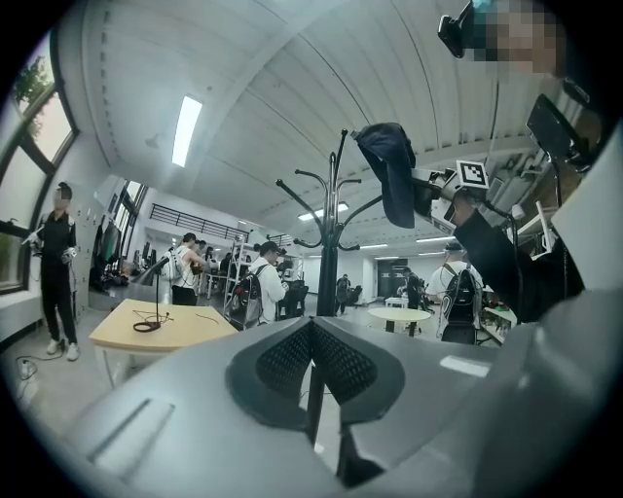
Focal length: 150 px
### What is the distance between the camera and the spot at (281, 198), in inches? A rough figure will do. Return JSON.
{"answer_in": 118}

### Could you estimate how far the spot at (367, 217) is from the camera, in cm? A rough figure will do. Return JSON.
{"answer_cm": 359}

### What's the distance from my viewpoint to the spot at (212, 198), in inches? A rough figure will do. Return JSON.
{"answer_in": 117}

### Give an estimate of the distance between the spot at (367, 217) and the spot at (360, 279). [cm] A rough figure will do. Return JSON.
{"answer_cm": 261}

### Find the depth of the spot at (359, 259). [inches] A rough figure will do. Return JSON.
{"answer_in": 210}

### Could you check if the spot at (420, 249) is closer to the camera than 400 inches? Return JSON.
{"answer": true}

